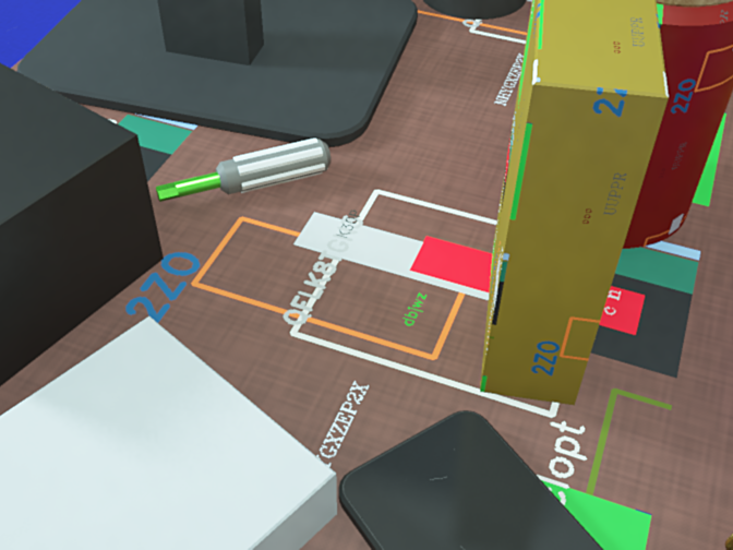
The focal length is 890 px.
What depth does the camera see the screwdriver near (255, 170) at? The depth is 460 millimeters.
In terms of distance to the camera, which is greater: pixel (656, 256) or pixel (17, 0)? I'd go with pixel (17, 0).
Camera distance of pixel (433, 441)? 355 millimeters, roughly.
Tell me how far into the scene pixel (213, 356) sits, measured from the camera. Estimated at 394 millimeters.
Distance of pixel (21, 389) from camera < 230 millimeters? Answer yes or no. No
For this image, determine the depth of pixel (67, 433). The camera is 328 millimeters from pixel (67, 433).
Tell me the distance between the camera and pixel (247, 37). About 524 millimeters.
